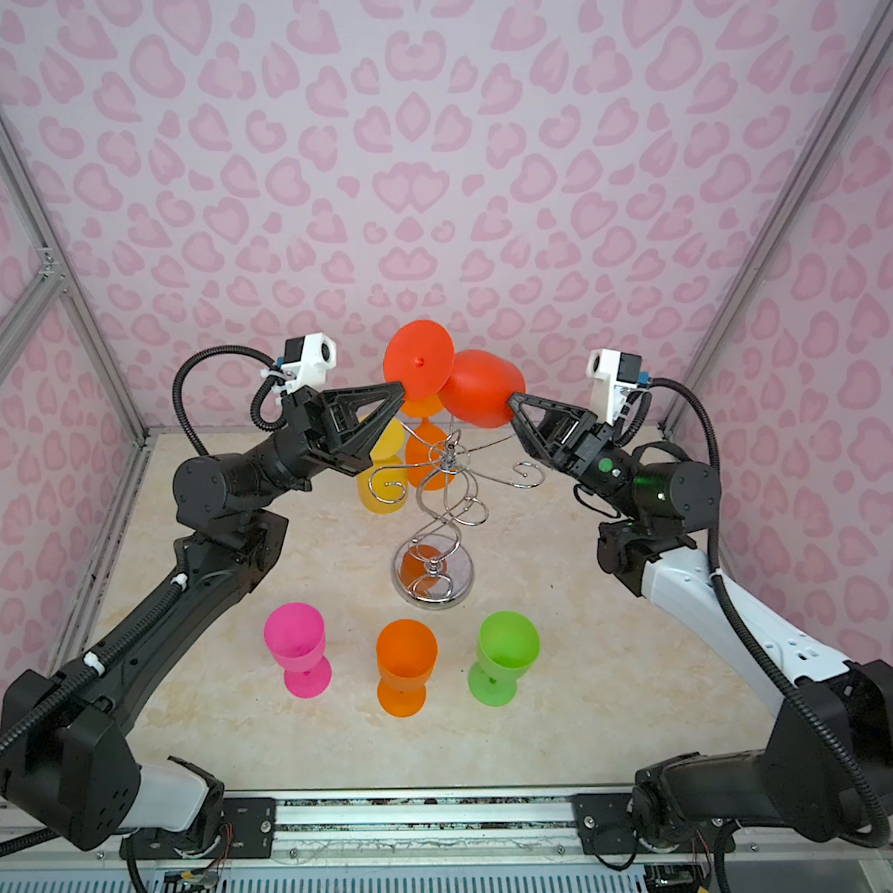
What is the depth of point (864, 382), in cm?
78.5
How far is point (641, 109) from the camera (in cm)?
80.7
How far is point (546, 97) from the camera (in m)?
0.797
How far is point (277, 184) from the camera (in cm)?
87.8
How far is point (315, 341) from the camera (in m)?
0.562
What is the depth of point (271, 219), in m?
0.919
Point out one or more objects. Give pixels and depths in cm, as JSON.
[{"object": "pink wine glass", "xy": [295, 633], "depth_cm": 79.2}, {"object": "green wine glass", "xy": [510, 646], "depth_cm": 80.7}, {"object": "chrome wire glass rack", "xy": [433, 570], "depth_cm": 98.4}]
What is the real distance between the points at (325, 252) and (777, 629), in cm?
83.3
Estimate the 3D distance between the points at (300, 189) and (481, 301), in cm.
37.6
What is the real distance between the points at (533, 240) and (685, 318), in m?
0.356
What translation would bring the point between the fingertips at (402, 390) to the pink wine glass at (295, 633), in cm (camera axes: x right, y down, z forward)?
-14.0, 30.5, 27.2
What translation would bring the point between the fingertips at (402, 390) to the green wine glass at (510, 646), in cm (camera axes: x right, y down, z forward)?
16.9, 32.7, 28.6
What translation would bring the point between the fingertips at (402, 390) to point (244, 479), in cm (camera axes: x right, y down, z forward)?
-14.5, 8.3, -1.4
